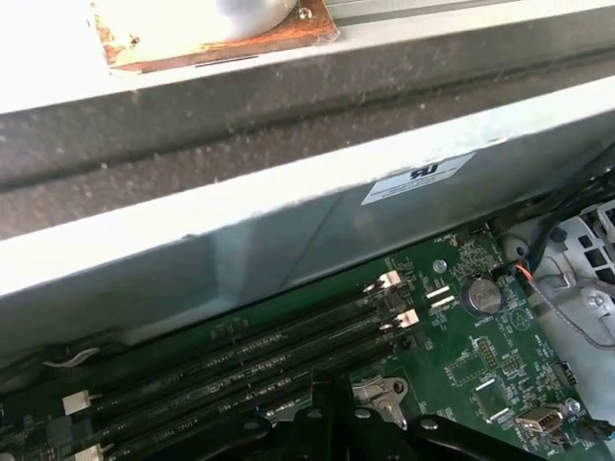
<question>So how far away from us is pixel (132, 66) in this picture?</question>
<answer>23.1 centimeters</answer>
<question>The case wall @ (143, 240) is how far from the camera?</question>
<answer>3.9 centimeters</answer>
<question>Tell me whether pixel (325, 237) is closer to the camera than pixel (180, 425). (Y/N)</question>
<answer>Y</answer>
<question>How far off is pixel (343, 438) from whoever took this picture?</question>
<answer>10.6 centimeters</answer>
<question>How far do you reckon the case wall @ (143, 240) is from pixel (502, 424)?</question>
<answer>21.4 centimeters</answer>
